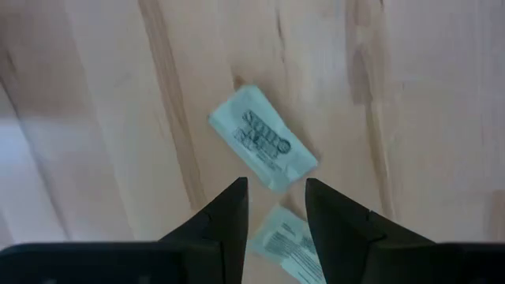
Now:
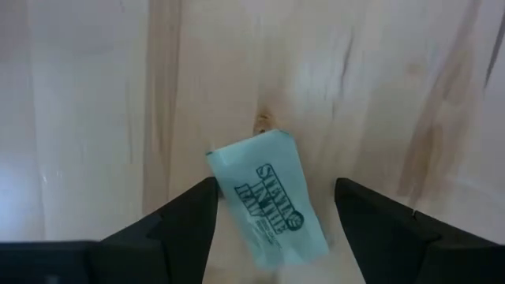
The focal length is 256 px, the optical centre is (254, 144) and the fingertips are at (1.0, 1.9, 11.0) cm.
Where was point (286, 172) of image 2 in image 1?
[266, 112]
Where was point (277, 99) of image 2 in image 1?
[242, 65]
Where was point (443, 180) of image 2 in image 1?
[384, 82]
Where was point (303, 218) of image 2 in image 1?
[289, 142]
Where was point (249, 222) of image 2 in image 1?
[251, 156]
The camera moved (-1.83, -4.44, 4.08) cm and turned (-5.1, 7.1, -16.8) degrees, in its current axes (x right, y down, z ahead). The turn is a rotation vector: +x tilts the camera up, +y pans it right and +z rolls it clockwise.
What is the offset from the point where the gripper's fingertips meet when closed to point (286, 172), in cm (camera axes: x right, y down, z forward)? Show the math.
In image 1: (266, 112)
Lens distortion: small
Corrected for the turn = (266, 112) rotated by (5.1, -7.1, 16.8) degrees = (247, 89)
Shift in y = 89 − 172 = -83 px
Pixels from centre = 89 − 144 = -55 px
Depth = (focal length × move down − pixels from centre × move ahead) / shift = (256 × (-4.44) − (-55) × 4.08) / (-83) = (-1136.64 − (-224.4)) / (-83) = -912.24 / (-83) = 11.0 cm
Right of the camera = (x − centre x) × depth / focal length = (286 − 254) × 11.0 / 256 = 1.4 cm
Down from the camera = (y − centre y) × depth / focal length = (172 − 144) × 11.0 / 256 = 1.2 cm
From the fingertips = (right, down, depth) − fingertips = (1.4, 1.2, 11.0) − (1.0, 1.9, 11.0) = (0.4, -0.7, 0.0) cm
If I closed now, would that point be between the fingertips? yes
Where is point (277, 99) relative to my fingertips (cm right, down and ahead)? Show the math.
In image 1: (242, 65)
Lens distortion: small
Corrected for the turn = (242, 65) rotated by (5.1, -7.1, 16.8) degrees = (237, 34)
Shift in y = 34 − 99 = -65 px
Pixels from centre = 34 − 144 = -110 px
Depth = (focal length × move down − pixels from centre × move ahead) / shift = (256 × (-4.44) − (-110) × 4.08) / (-65) = (-1136.64 − (-448.8)) / (-65) = -687.84 / (-65) = 10.6 cm
Right of the camera = (x − centre x) × depth / focal length = (277 − 254) × 10.6 / 256 = 1.0 cm
Down from the camera = (y − centre y) × depth / focal length = (99 − 144) × 10.6 / 256 = -1.9 cm
From the fingertips = (right, down, depth) − fingertips = (1.0, -1.9, 10.6) − (1.0, 1.9, 11.0) = (0.0, -3.8, -0.4) cm
If I closed now, would that point be between the fingertips? no
